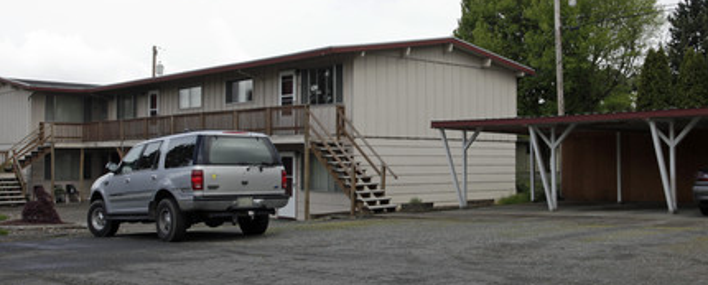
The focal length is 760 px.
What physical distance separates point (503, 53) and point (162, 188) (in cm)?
2908

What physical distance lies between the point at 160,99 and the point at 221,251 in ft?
68.7

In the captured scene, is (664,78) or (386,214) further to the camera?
(664,78)

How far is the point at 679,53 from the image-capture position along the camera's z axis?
108 ft

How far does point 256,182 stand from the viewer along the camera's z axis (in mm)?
13155

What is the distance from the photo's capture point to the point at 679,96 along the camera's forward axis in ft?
78.9

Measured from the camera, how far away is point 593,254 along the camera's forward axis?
32.3 feet

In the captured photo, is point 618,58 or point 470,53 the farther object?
point 618,58

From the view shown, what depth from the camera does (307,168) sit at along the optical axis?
2023 cm

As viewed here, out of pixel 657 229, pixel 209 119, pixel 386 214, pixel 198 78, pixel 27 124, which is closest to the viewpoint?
pixel 657 229

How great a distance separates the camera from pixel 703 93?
77.2 ft

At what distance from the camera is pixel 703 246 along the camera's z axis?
10.5 meters

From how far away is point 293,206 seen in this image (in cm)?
2462

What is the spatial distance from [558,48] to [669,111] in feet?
38.7

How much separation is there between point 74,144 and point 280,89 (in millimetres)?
12156

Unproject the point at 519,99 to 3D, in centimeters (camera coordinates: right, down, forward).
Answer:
(881, -228, 4005)

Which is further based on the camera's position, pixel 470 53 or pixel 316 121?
pixel 470 53

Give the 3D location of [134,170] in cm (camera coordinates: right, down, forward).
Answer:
(-402, 51, 1428)

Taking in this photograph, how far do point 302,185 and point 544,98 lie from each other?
19845 mm

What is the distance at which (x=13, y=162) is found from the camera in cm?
3128

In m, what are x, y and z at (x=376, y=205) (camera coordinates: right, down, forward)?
(0.59, 1.64, 19.99)

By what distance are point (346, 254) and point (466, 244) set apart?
1987 mm

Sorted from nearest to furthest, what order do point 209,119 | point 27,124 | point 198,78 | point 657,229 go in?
point 657,229
point 209,119
point 198,78
point 27,124
